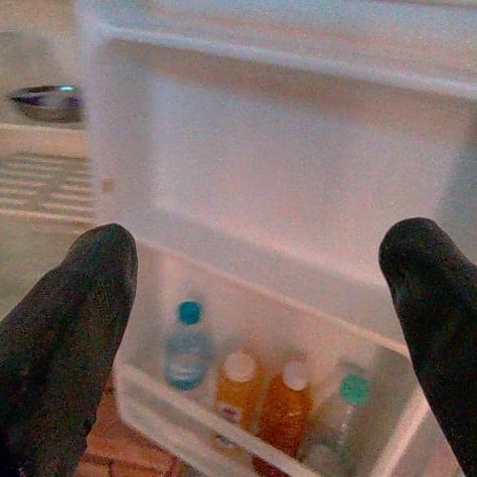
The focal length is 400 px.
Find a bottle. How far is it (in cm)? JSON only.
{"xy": [187, 358], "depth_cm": 50.8}
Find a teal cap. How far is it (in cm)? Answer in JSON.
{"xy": [355, 387], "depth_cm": 42.5}
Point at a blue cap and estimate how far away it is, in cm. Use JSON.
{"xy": [190, 310], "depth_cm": 48.0}
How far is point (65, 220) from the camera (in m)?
0.658
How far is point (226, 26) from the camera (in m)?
0.274
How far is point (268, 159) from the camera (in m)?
0.347
